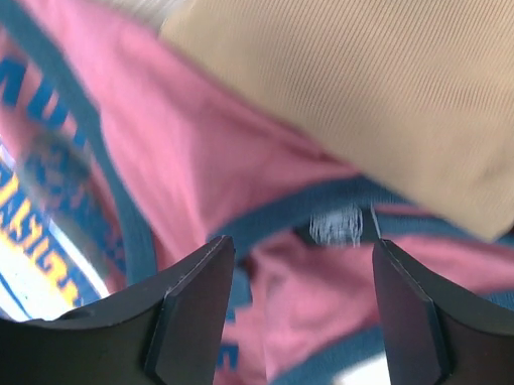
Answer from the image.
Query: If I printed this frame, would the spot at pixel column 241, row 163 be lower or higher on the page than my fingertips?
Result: higher
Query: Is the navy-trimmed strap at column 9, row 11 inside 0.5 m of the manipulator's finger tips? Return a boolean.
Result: true
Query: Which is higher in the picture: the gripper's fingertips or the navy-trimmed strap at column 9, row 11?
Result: the navy-trimmed strap at column 9, row 11
